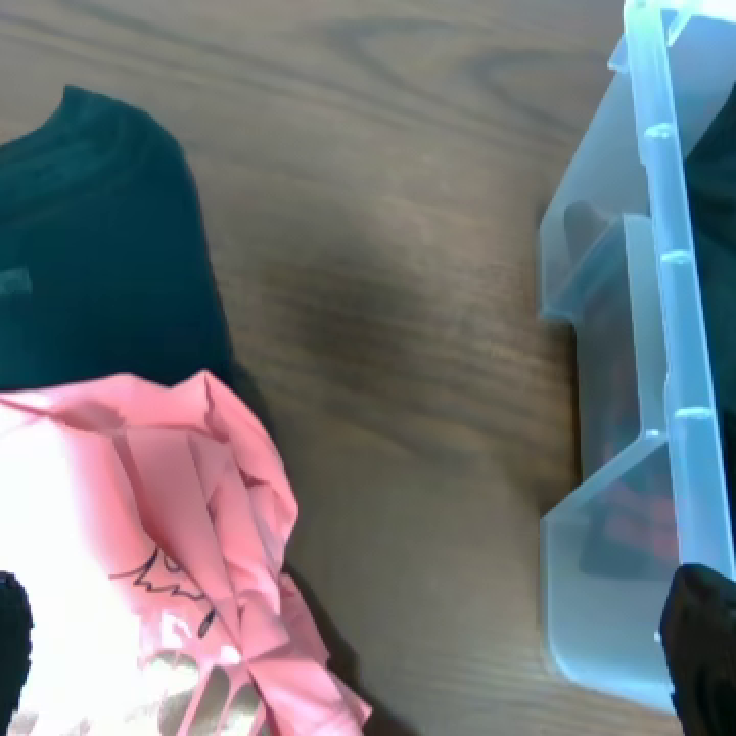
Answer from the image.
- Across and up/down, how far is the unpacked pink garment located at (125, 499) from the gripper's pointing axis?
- left: 6.6 cm; down: 6.0 cm
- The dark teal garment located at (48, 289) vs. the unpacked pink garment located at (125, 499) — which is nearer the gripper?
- the unpacked pink garment
